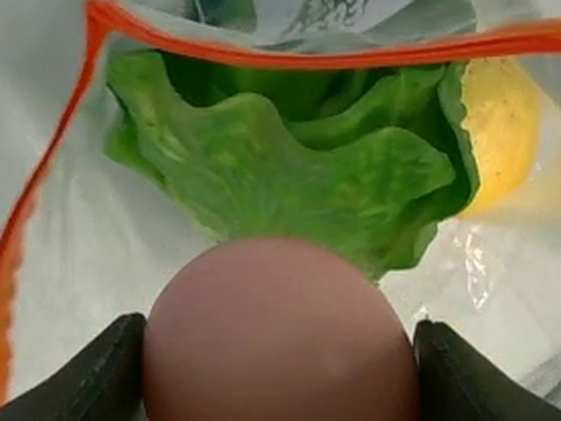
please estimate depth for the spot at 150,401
The camera is 12.8 centimeters from the spot at 150,401.
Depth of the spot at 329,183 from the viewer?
I'd say 19.6 centimeters.
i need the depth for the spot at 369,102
The spot at 369,102 sits about 18.6 centimeters away.
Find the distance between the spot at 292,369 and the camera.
About 11.8 centimeters from the camera.
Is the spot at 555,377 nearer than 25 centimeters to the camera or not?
no
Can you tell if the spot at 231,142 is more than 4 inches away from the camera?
yes
